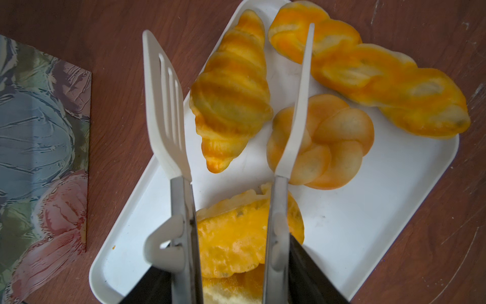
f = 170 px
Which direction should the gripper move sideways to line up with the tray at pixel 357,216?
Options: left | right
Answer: right
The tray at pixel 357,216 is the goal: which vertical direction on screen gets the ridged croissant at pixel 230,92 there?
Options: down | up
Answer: down
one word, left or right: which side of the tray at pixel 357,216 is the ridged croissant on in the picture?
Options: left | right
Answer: left
